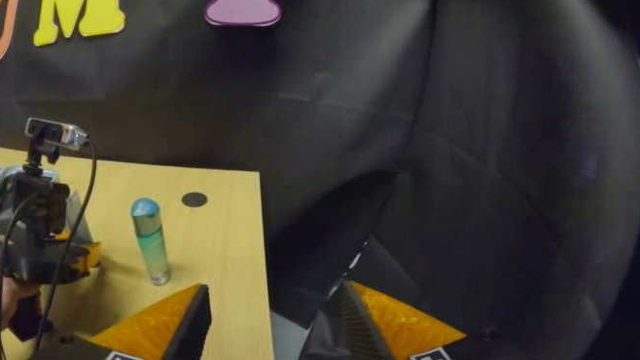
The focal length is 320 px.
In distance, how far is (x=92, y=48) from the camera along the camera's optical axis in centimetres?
60.1

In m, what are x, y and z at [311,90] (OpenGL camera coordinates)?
(-0.015, 0.255, -0.772)

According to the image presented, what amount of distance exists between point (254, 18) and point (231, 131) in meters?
0.331

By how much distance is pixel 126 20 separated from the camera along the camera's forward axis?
59.2 cm

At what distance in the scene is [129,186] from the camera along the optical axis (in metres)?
0.645

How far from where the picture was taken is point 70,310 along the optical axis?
1.026 feet

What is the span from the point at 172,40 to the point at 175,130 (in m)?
0.267

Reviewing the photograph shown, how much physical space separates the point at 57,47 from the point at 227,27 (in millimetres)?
481

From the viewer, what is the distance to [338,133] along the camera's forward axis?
841mm

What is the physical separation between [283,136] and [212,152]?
0.636 ft

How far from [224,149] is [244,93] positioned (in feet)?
0.578

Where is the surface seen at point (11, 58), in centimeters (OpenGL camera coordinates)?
(-81.4, 38.1, -48.9)

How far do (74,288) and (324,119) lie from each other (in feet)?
2.308

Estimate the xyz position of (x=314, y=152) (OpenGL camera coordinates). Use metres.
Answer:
(-0.012, 0.085, -0.857)

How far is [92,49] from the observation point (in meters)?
0.602

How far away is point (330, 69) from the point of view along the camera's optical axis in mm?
756

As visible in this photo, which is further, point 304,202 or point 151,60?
point 304,202

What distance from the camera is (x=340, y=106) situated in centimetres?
80.4

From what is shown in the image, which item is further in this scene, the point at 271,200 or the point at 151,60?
the point at 271,200

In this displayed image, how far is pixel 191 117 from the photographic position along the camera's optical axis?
74.9 cm
